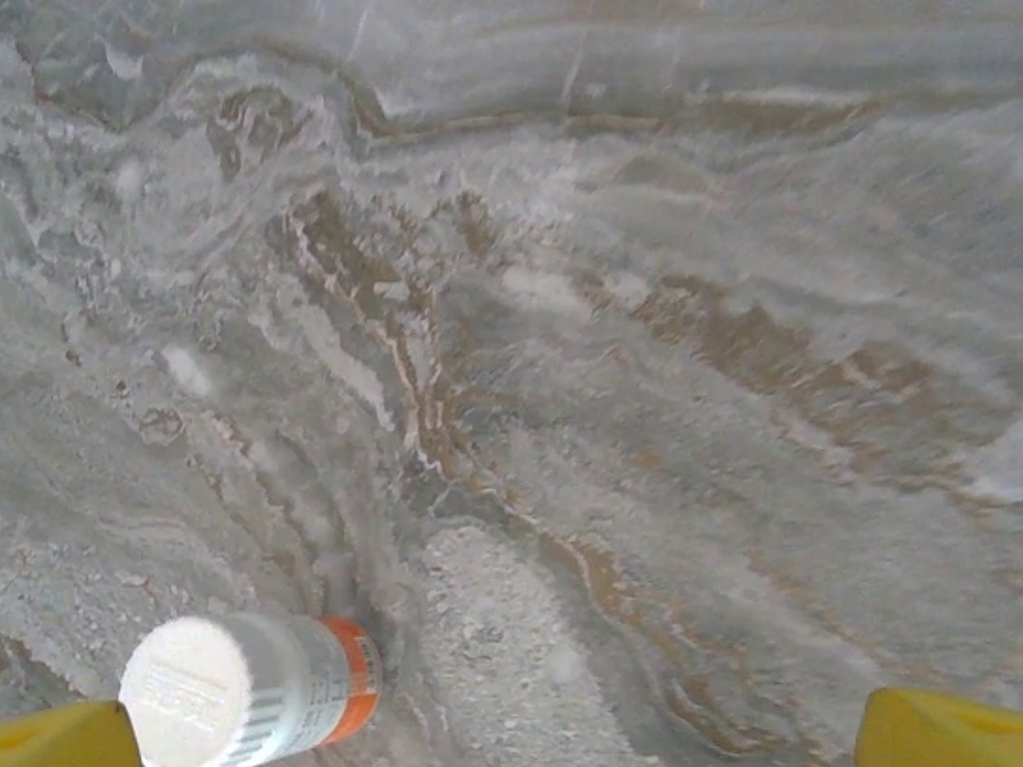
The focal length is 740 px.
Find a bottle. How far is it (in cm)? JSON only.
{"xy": [252, 692], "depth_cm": 18.6}
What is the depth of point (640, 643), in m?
0.24
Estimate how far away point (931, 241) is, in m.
0.24
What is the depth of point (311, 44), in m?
0.34
